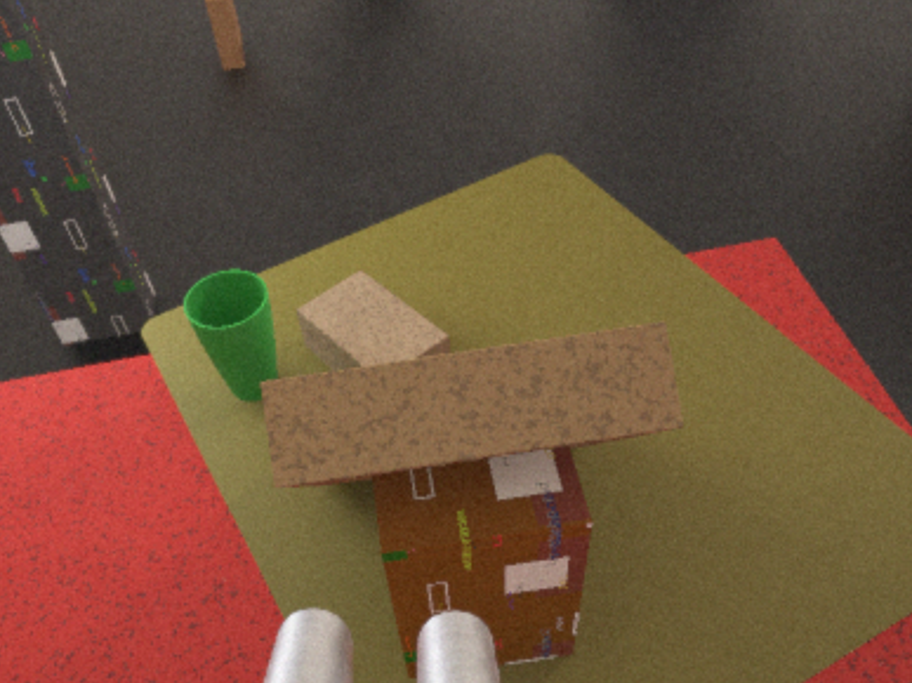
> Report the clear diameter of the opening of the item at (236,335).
5 centimeters
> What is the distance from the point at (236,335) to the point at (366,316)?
9 centimeters
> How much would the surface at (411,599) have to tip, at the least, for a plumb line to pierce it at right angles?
90 deg
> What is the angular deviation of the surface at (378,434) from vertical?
54 deg
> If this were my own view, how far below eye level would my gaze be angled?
46 deg
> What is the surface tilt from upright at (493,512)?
90 deg
